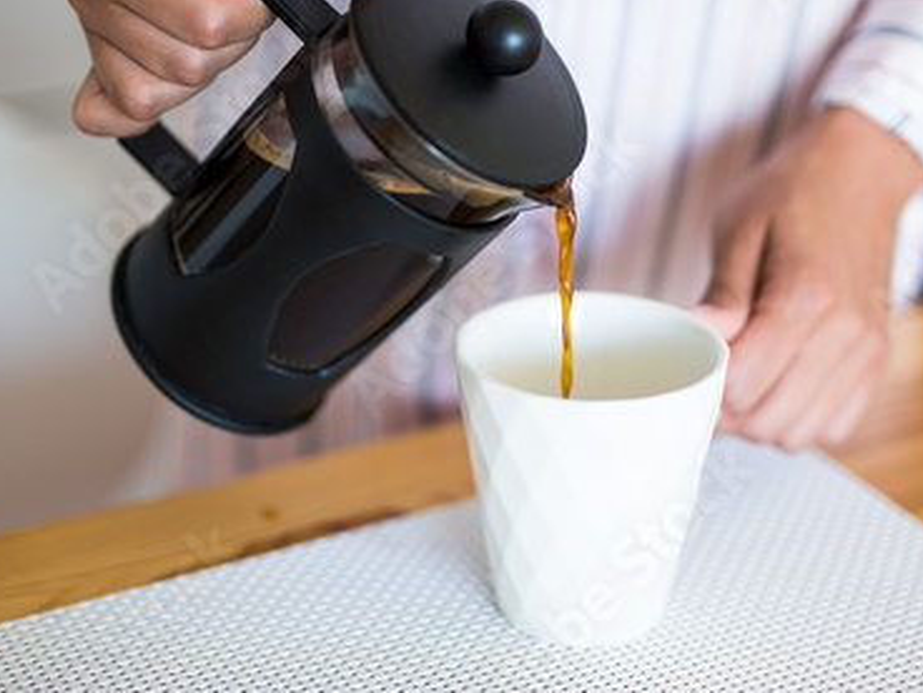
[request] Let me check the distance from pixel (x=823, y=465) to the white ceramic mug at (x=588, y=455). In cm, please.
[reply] 18.5 cm
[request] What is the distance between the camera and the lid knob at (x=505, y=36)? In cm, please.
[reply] 63.3 cm
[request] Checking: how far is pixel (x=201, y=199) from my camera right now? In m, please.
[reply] 0.735 m
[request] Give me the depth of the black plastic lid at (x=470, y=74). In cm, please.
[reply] 64.6 cm
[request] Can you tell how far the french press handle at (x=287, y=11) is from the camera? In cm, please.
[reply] 67.9 cm
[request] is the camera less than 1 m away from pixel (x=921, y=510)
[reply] yes
